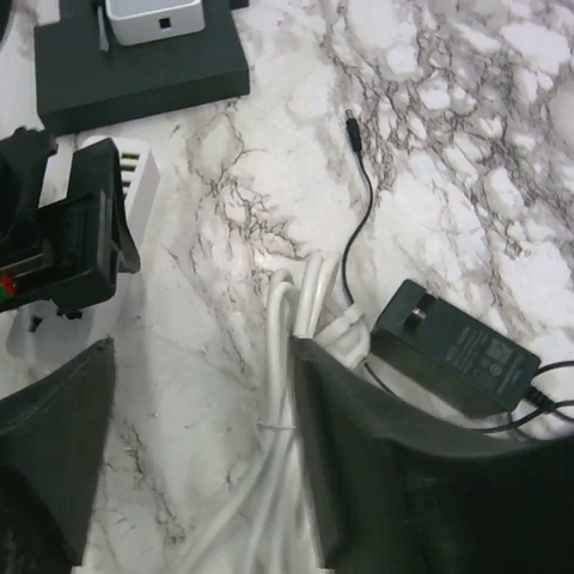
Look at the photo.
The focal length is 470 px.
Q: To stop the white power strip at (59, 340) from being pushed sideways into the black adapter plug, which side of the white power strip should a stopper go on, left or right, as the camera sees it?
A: Right
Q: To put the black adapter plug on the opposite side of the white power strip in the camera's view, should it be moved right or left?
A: Left
